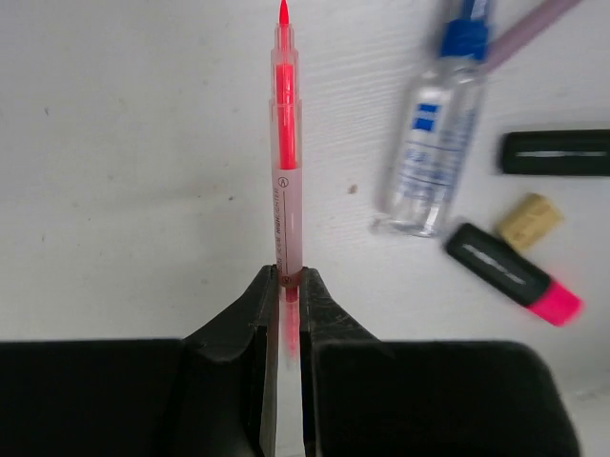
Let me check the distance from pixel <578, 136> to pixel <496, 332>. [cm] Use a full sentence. The distance of pixel <578, 136> from pixel <496, 332> is about 14.0 cm.
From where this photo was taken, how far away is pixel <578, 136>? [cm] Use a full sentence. The range from the camera to pixel <578, 136> is 20.3 cm.
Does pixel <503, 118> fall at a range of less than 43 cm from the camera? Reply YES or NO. YES.
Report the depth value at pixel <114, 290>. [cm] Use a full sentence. The distance from the camera to pixel <114, 290> is 22.8 cm.
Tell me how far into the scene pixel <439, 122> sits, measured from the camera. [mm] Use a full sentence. The distance from the camera to pixel <439, 122> is 182 mm.
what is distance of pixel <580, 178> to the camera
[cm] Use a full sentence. Pixel <580, 178> sits 22.7 cm from the camera.
